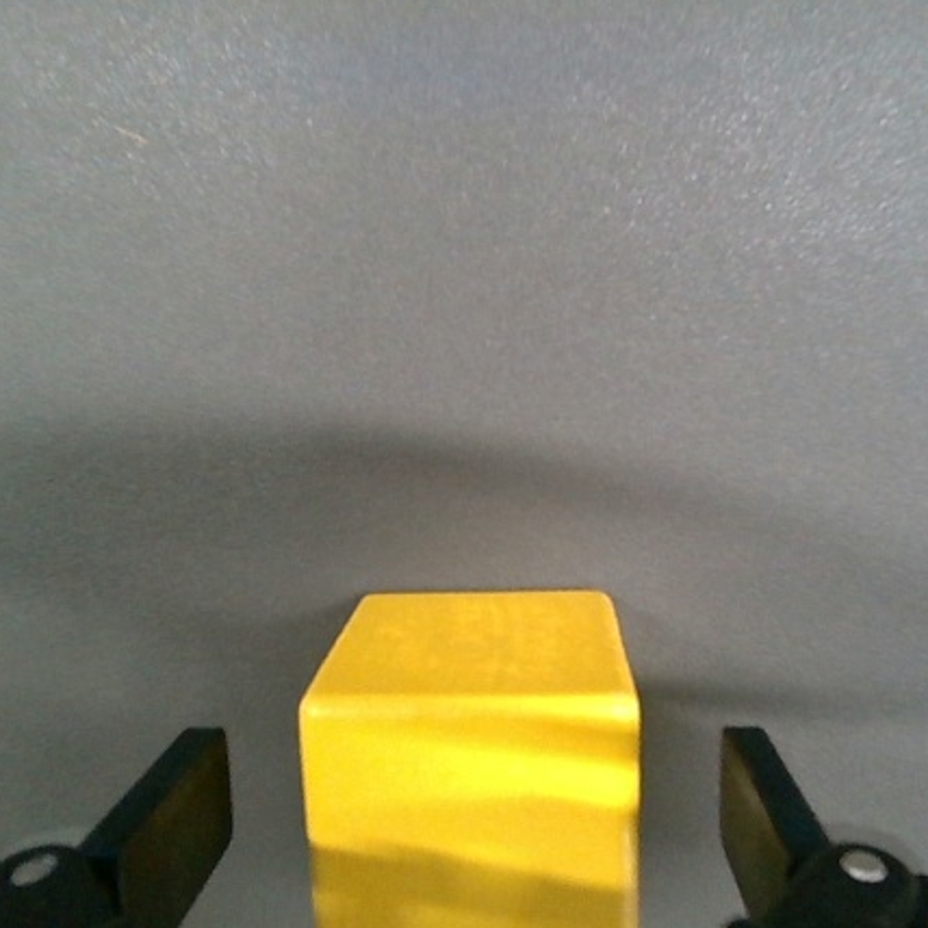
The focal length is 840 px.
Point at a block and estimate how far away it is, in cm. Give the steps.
Location: (467, 718)
Opposite edges: (304, 784), (638, 784)
Span in the image = 638 - 304 = 334 px
Physical span ~ 4.8 cm
Distance = focal length * physical span / span in the image = 840 * 4.8 / 334 = 12.1 cm
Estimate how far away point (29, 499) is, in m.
0.17
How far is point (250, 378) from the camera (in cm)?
16.3
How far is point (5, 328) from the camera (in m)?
0.16
